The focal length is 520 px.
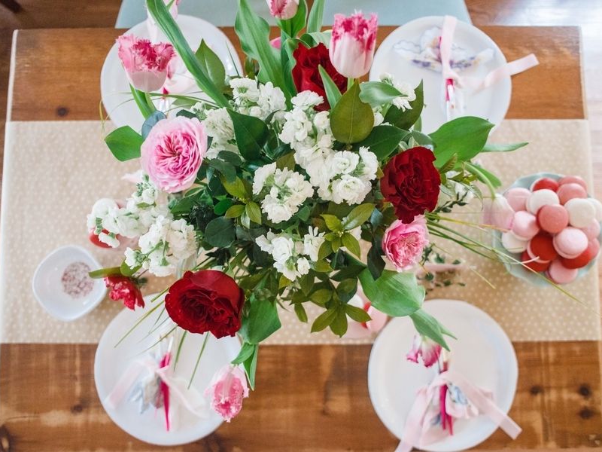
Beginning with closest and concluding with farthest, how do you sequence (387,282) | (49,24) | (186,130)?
(186,130) → (387,282) → (49,24)

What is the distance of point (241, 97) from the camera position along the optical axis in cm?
53

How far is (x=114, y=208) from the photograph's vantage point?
0.54 meters

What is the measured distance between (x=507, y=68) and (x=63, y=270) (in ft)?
2.95

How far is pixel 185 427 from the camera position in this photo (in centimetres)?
91

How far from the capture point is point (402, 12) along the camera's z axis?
1217 millimetres

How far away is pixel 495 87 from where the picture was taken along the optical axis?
0.97 metres

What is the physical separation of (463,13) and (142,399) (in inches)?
42.6

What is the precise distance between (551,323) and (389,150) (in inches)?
23.9

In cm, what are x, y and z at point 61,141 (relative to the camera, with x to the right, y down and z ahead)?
(-46, -16, 99)

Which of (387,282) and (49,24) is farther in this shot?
(49,24)

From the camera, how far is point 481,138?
0.60 metres

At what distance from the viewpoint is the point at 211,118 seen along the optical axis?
1.75 ft

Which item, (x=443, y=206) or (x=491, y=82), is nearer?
(x=443, y=206)

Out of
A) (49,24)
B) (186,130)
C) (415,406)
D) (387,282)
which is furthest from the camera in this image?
(49,24)

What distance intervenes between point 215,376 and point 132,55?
0.39m

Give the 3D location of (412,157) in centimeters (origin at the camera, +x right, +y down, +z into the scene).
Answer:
(10, -6, 47)

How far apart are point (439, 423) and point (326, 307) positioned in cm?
45

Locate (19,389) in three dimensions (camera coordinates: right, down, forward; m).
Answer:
(-0.51, 0.30, 0.94)

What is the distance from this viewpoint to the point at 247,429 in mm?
937

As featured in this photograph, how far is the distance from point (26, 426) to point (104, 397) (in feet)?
0.54

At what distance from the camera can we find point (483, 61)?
969 millimetres

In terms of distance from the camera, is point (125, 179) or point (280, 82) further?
point (125, 179)
